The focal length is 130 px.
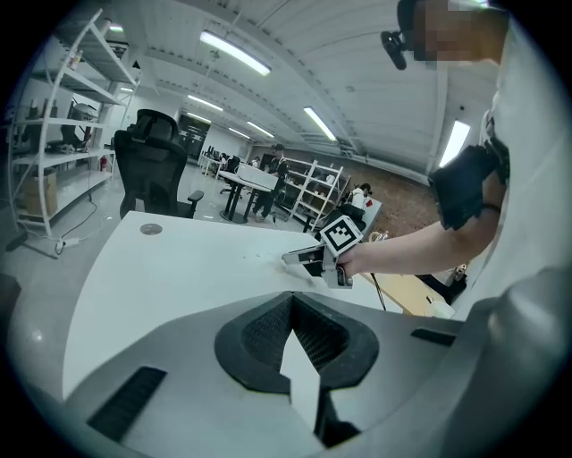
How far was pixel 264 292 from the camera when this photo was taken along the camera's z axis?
0.268m

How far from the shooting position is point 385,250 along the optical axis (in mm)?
255

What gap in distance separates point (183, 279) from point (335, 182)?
376.3cm

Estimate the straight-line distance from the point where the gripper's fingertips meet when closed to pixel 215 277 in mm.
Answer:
213

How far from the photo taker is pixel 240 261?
0.325m

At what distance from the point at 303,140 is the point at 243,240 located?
214.13 inches

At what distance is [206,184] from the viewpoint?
12.319 feet

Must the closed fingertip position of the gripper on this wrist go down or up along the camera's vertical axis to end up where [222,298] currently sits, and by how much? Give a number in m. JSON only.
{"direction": "down", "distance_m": 0.074}

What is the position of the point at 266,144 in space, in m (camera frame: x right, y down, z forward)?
(-0.961, -3.549, 5.224)

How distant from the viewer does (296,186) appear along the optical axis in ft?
14.194

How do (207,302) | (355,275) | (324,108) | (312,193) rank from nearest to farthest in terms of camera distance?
(207,302) → (355,275) → (324,108) → (312,193)

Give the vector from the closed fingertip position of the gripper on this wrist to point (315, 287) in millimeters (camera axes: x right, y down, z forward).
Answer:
(66, 115, 244)

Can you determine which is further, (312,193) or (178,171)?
(312,193)

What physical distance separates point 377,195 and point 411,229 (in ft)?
4.126

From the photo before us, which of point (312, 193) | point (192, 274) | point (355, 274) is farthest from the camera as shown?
point (312, 193)

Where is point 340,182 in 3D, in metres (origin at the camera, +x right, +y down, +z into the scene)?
(1.542, -1.321, 3.780)

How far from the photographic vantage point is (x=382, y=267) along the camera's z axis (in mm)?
257

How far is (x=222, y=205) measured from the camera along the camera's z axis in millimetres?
2794

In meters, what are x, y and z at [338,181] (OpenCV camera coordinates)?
(1.359, -1.278, 3.519)

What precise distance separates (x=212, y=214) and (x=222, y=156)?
154.69 inches

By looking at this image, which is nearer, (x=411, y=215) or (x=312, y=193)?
(x=411, y=215)

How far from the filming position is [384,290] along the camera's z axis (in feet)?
1.670

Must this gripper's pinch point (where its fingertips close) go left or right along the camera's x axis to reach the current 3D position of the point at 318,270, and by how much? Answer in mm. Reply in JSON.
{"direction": "right", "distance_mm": 68}

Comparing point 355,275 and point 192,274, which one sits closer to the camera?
point 192,274

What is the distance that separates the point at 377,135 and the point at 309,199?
2.668 meters

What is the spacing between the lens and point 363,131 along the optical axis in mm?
2567

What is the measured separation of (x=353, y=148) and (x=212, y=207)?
3.952m
